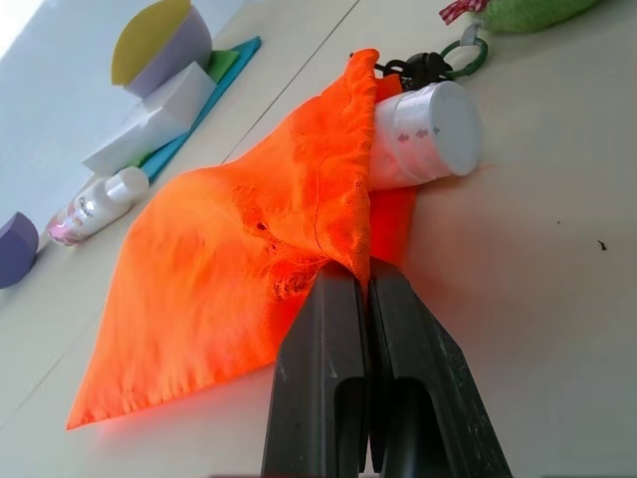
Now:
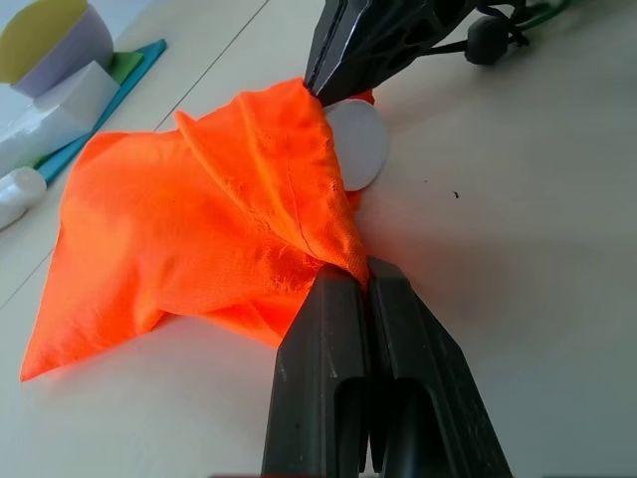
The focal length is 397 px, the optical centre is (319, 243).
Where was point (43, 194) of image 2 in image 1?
[145, 192]
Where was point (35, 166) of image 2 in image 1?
[140, 164]
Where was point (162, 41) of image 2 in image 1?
[257, 38]
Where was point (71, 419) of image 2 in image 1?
[156, 434]
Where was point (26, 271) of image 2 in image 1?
hidden
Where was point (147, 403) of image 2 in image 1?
[224, 438]
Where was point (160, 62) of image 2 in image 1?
[255, 60]
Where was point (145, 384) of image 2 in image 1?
[223, 416]
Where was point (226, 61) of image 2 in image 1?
[319, 62]
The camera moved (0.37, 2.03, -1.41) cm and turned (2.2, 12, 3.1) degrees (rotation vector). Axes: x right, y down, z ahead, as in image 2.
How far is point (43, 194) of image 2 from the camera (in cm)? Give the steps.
Match in image 1: (145, 192)
Lens distortion: small
Without the rotation = (145, 192) rotated by (-2.2, -12, -3.1) degrees = (33, 215)
Shift in y = 215 − 194 = 21 px
Pixels from centre = 215 − 243 = -28 px
Depth = (focal length × move down − pixels from centre × move ahead) / shift = (397 × 2.03 − (-28) × (-1.41)) / 21 = (805.91 − 39.48) / 21 = 766.43 / 21 = 36.5 cm
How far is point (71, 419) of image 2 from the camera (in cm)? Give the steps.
Match in image 1: (156, 434)
Lens distortion: small
Without the rotation = (156, 434) rotated by (-2.2, -12, -3.1) degrees = (56, 490)
Shift in y = 490 − 419 = 71 px
Pixels from centre = 490 − 243 = 247 px
Depth = (focal length × move down − pixels from centre × move ahead) / shift = (397 × 2.03 − 247 × (-1.41)) / 71 = (805.91 − (-348.27)) / 71 = 1154.18 / 71 = 16.3 cm
